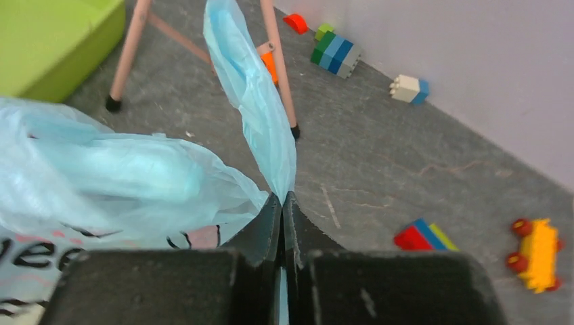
Prompt: how far is it pixel 309,160 to pixel 322,166
Measure in centimetres.
Response: around 2.1 centimeters

Prompt: What distance separates pixel 37,57 from the camera, in centimetres?
Response: around 43.9 centimeters

Prompt: How much distance separates the camera from pixel 309,160, in centimetres?
Response: around 45.0 centimeters

Prompt: What depth does the camera see pixel 97,70 at, in centimetres?
Response: around 45.2 centimeters

Prompt: Guess how far pixel 536,240 is from the lens. Measure in centimetres.
Response: around 42.9 centimeters

Prompt: In this picture, how far from the camera is pixel 316,69, in centimetres?
Response: around 54.8 centimeters

Prompt: Tell me the distance between the camera and pixel 530,38. Measure in centimetres.
Response: around 41.7 centimeters

